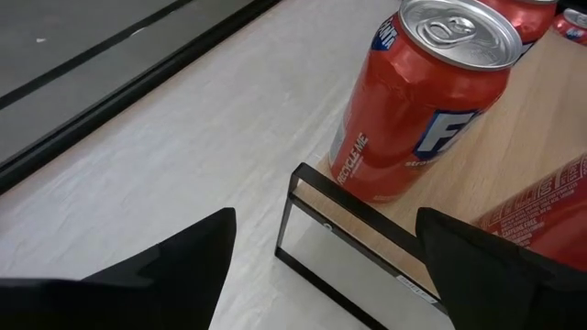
Q: lateral offset of the can at pixel (417, 101) from the end effector's fingertips. Measure in cm. Don't use digits. Answer: Right four centimetres.
Estimate how much forward motion is left before the fingertips draw even with the can at pixel (417, 101). Measure in cm. Don't use digits. Answer: Three centimetres.
